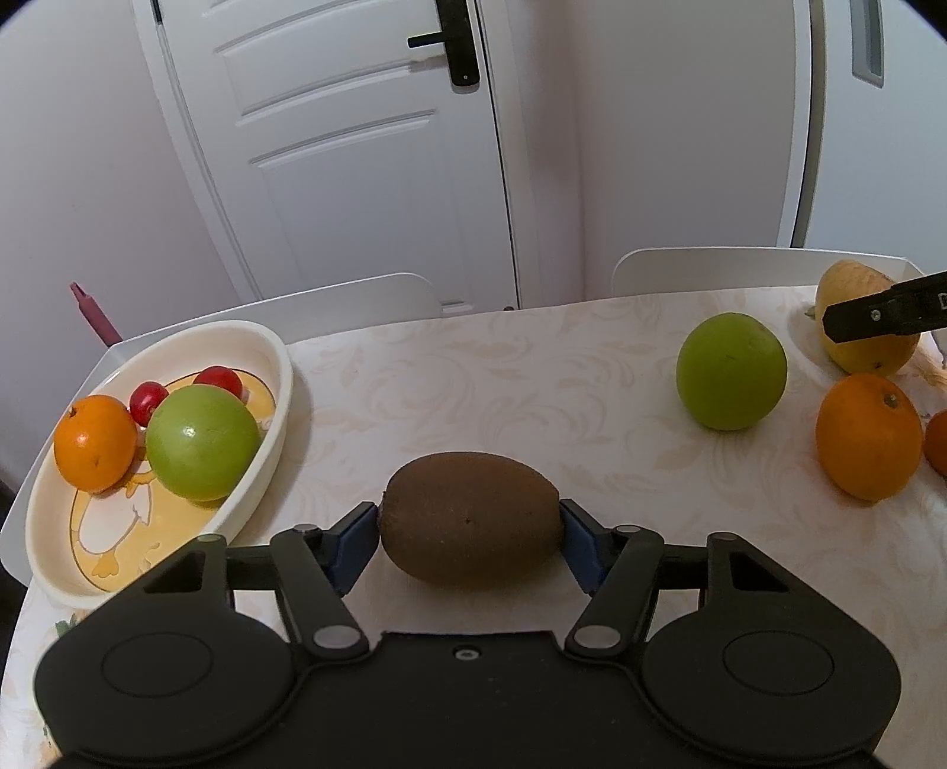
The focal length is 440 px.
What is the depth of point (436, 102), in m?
0.836
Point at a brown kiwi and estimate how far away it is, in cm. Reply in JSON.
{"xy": [465, 519], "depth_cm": 12.5}
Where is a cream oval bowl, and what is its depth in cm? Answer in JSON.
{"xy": [244, 345], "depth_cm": 24.4}
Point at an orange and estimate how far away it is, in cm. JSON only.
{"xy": [96, 436], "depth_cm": 17.9}
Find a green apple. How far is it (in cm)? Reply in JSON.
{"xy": [202, 439], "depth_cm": 15.6}
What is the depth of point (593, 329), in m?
0.239
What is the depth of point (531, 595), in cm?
14.6
